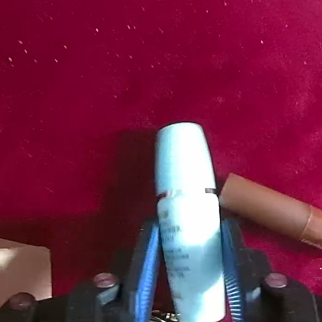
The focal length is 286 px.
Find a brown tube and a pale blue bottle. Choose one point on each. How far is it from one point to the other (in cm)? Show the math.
Brown tube: pixel (294, 214), depth ≈ 11.8 cm
Pale blue bottle: pixel (189, 225), depth ≈ 11.1 cm
Difference in the image plane ≈ 4.6 cm
Depth difference = 11.8 - 11.1 = 0.7 cm
Total distance = sqrt(difference in the image plane^2 + depth difference^2) = sqrt(4.6^2 + 0.7^2) = 4.7 cm
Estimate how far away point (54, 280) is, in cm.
12.9
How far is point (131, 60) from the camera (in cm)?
15.8
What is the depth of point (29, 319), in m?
0.058
